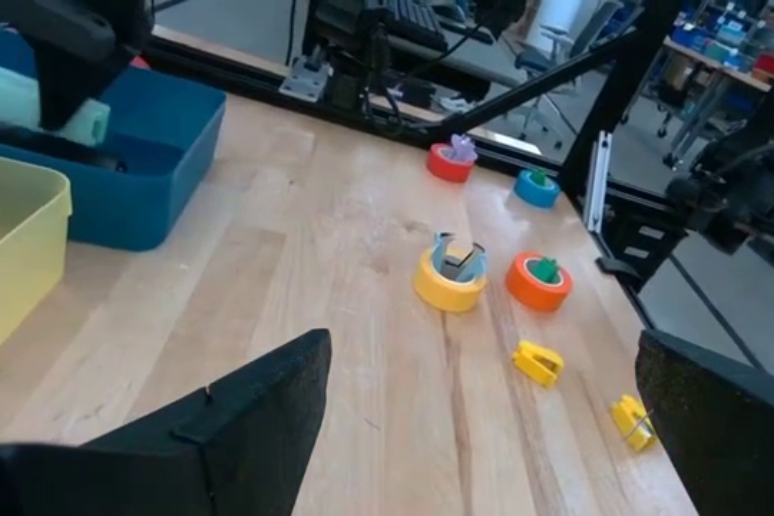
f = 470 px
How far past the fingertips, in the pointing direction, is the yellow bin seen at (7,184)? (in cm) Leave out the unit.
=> 17.5
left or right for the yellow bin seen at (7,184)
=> left
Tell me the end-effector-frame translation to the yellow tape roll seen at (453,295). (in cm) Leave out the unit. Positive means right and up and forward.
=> (0.3, -10.4, 26.3)
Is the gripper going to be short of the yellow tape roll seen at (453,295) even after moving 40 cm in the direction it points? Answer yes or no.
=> no
